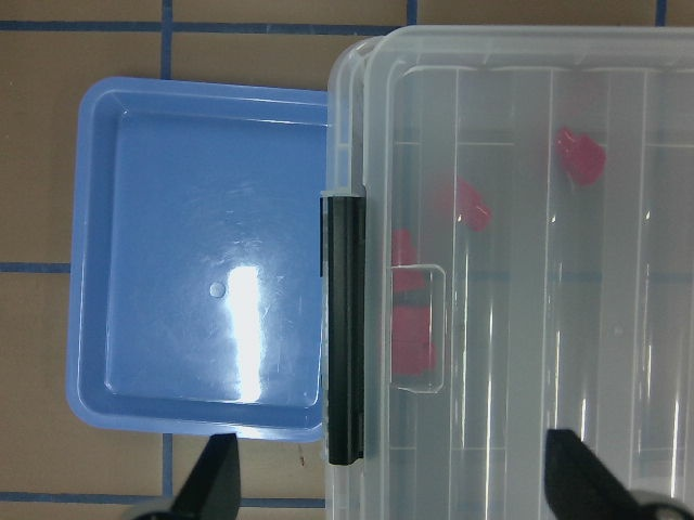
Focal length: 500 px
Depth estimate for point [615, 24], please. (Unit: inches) 19.3 in
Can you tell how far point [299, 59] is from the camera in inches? 19.4 in
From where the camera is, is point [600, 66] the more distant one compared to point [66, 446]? No
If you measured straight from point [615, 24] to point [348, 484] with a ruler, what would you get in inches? 19.2 in
